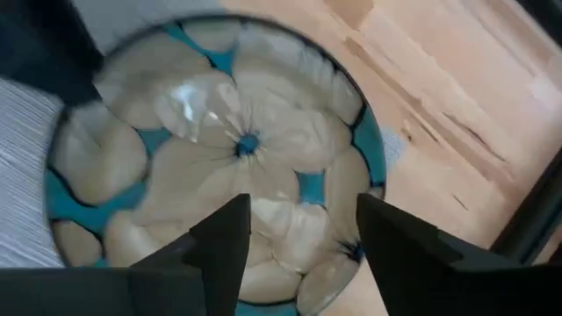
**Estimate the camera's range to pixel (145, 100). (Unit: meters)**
Roughly 0.199 meters

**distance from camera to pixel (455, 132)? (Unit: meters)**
Roughly 0.241 meters

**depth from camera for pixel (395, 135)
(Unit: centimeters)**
Roughly 23.2 centimeters

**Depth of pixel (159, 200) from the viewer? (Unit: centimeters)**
Roughly 20.1 centimeters

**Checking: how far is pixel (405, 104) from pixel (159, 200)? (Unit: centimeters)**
Roughly 20.5 centimeters

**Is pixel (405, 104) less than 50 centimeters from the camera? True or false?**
True

